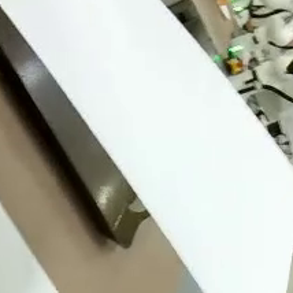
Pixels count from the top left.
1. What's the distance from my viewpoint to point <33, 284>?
49.3 cm.
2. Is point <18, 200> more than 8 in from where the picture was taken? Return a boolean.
True
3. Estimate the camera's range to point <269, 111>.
254.6 cm.
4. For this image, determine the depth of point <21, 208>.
52.0 cm.
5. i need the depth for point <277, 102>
245.5 cm.
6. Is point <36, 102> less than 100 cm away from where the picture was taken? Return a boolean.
True
